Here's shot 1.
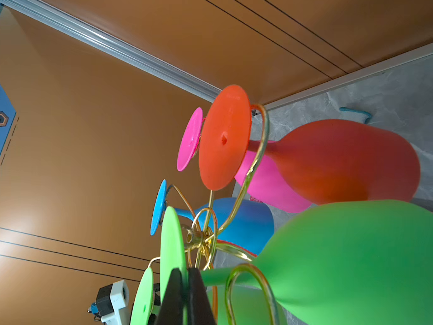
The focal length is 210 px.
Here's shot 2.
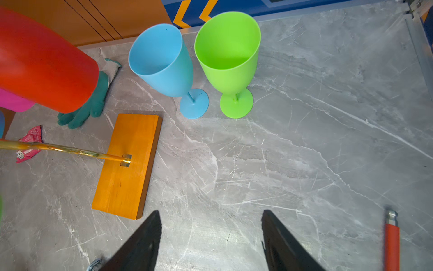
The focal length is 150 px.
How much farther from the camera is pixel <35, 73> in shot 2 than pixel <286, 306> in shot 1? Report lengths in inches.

1.2 inches

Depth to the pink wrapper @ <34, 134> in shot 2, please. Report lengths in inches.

18.2 inches

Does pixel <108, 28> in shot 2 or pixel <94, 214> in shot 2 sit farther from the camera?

Pixel <108, 28> in shot 2

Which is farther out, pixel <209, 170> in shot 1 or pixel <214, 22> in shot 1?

Pixel <214, 22> in shot 1

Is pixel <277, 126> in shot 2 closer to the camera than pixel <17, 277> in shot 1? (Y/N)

Y

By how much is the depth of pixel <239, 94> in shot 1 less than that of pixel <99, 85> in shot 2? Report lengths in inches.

11.0 inches

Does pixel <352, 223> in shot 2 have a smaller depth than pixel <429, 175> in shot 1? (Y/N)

Y

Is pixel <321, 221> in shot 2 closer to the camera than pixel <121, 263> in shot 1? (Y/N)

Y

